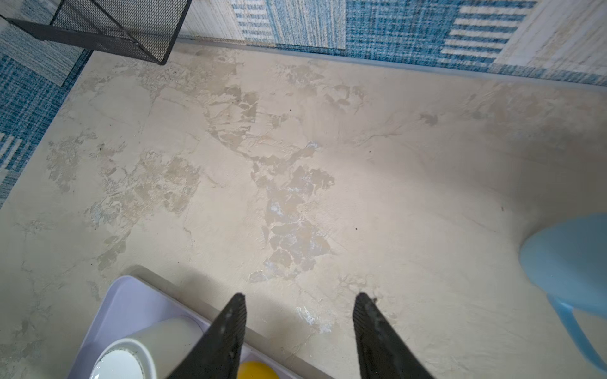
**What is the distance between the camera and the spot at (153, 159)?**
37.8 cm

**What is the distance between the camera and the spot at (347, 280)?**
26.1 cm

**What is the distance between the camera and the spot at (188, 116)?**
38.5 cm

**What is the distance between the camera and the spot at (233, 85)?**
38.1 cm

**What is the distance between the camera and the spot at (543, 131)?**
25.6 cm

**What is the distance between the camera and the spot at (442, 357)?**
22.3 cm

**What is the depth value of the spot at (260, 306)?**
27.6 cm

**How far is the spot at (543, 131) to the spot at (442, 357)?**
27.2 cm

